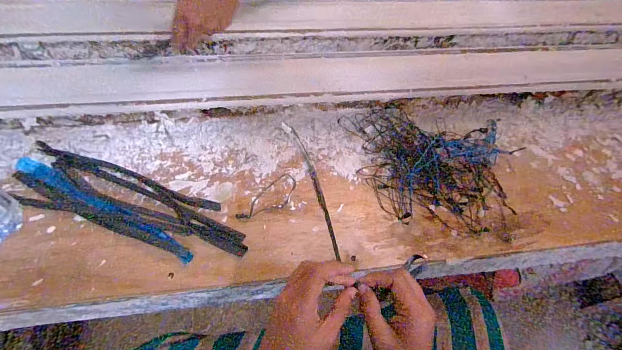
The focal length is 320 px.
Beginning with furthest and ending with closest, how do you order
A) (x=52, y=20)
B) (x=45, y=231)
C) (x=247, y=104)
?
(x=52, y=20) → (x=247, y=104) → (x=45, y=231)

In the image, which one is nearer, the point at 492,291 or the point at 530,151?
the point at 492,291

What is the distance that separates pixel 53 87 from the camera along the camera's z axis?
0.539 m

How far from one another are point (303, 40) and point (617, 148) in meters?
0.628

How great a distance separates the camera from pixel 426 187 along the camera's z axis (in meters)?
0.491

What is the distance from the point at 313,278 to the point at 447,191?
24.7 centimetres

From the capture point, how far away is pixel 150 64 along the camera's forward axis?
21.83 inches

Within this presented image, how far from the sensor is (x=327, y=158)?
0.521 meters

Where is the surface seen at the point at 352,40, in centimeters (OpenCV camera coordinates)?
(8.7, -28.3, 66.9)

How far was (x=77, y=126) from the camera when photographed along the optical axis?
0.517 metres

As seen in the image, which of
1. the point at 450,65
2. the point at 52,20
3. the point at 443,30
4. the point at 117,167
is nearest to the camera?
the point at 117,167

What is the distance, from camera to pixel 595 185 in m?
0.531

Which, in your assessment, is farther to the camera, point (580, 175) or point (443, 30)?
point (443, 30)

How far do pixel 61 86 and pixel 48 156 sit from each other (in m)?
0.144

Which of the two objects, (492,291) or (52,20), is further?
(52,20)

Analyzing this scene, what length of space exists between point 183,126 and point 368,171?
1.032 ft

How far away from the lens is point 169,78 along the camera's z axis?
575 millimetres

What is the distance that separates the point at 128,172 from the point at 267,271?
0.262 m

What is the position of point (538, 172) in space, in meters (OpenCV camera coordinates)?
(0.389, -0.004, 0.543)

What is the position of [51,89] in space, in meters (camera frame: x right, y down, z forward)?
(-0.440, -0.145, 0.538)

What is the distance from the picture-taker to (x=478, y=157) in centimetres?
53.4

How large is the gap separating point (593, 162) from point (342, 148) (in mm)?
449

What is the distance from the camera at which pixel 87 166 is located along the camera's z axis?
474 mm
